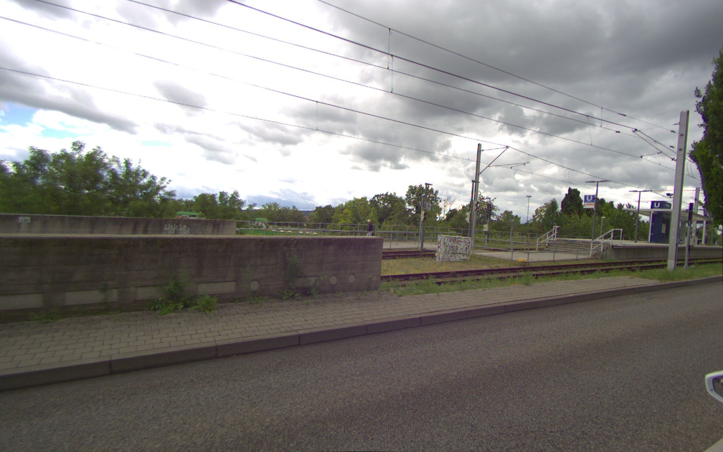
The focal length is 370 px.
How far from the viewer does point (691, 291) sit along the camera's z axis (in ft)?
31.2

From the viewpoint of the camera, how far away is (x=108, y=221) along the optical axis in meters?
14.6

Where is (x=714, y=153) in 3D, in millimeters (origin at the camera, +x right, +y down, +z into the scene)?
(19223, -3992, 20351)

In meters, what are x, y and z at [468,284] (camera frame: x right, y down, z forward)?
(2.72, 1.40, 9.68)

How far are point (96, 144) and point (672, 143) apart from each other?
30954mm

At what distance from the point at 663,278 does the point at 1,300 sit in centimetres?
1455

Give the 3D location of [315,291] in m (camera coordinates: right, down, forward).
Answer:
(-0.89, 1.10, 6.81)

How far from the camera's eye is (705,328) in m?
5.93

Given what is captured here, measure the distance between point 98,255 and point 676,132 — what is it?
24.1 m

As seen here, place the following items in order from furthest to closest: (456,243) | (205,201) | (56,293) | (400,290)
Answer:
(205,201), (456,243), (400,290), (56,293)

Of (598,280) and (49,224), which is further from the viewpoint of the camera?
(49,224)

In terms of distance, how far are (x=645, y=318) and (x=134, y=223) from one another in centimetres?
1679

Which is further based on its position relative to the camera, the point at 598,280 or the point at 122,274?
the point at 598,280

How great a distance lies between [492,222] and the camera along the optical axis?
2496 inches

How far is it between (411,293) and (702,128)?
23.0 m

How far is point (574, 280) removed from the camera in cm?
946

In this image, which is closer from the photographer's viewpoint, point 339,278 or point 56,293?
point 56,293

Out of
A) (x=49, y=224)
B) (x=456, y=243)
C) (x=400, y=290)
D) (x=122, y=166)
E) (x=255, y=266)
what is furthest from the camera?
(x=122, y=166)

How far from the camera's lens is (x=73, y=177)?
20.1 metres

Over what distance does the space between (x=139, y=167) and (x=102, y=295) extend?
2226cm

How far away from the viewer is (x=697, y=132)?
68.8 ft

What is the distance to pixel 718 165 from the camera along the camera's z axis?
21.0 meters

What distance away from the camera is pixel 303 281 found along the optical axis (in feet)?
22.0
